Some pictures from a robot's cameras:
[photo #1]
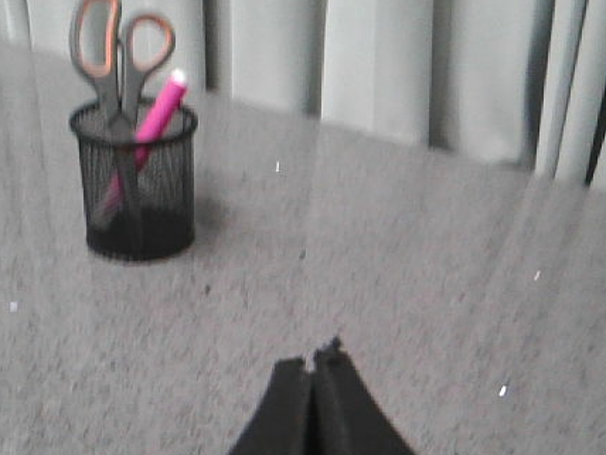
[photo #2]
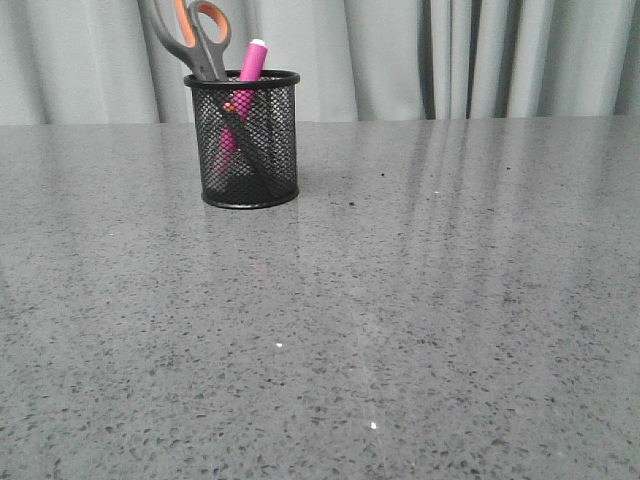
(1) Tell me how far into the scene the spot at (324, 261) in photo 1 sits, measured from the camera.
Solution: Estimated at 0.535 m.
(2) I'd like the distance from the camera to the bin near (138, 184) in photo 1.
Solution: The depth is 0.491 m.
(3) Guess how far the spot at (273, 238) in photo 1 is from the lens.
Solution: The camera is 0.560 m from the spot at (273, 238) in photo 1.
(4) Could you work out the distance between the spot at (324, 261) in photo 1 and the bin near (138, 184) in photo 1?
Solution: Best guess: 0.151 m.
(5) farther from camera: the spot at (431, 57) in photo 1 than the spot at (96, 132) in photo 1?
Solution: yes
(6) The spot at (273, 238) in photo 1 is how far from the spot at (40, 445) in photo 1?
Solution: The distance is about 0.248 m.
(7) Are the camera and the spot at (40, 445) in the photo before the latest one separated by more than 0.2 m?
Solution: yes
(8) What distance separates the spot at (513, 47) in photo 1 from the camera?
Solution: Close to 0.683 m.
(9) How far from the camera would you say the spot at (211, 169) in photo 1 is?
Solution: Estimated at 0.661 m.
